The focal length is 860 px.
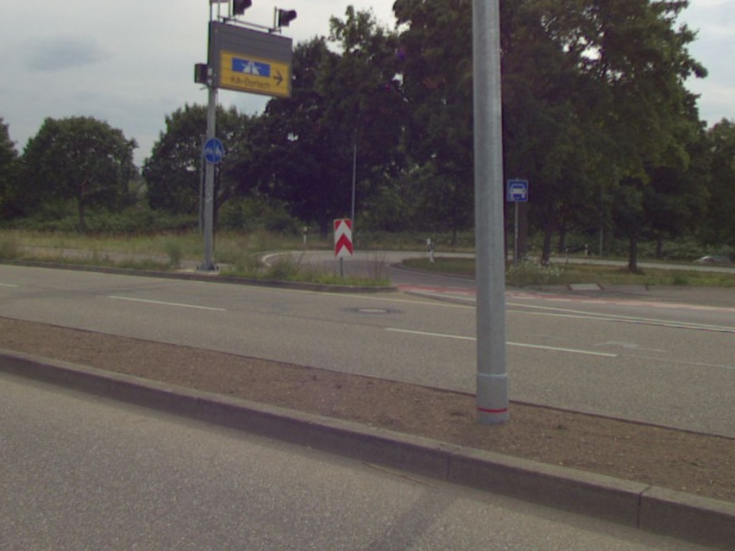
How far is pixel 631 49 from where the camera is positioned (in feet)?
92.9

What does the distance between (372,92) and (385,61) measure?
89.4 inches

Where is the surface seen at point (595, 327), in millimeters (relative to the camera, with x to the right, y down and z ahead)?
(3202, 688, 12499)

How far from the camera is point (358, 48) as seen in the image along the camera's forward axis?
1310 inches

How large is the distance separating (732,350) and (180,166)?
7157 centimetres

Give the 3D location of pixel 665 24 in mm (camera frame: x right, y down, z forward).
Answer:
(9509, -7815, 27426)

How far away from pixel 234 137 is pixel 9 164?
19.7 meters

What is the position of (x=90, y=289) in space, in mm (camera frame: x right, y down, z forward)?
(-5839, 286, 17886)

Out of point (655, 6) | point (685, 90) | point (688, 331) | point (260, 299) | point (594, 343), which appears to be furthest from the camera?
point (685, 90)

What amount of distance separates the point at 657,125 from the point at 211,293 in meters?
19.0

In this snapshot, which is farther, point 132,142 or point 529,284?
point 132,142

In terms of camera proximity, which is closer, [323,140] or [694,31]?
[694,31]

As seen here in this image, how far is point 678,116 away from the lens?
33662 mm

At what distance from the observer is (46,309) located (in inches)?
531

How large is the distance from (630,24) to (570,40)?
2738 millimetres

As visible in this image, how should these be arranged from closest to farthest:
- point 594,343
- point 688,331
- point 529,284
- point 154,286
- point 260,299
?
point 594,343
point 688,331
point 260,299
point 154,286
point 529,284

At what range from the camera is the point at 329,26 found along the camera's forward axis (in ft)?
111

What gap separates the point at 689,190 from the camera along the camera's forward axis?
59094 mm

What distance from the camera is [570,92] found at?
111ft

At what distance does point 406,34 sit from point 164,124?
166 feet

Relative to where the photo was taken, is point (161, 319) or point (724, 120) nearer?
point (161, 319)

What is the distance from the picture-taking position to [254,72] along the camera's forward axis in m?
20.3

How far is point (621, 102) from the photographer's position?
107 feet
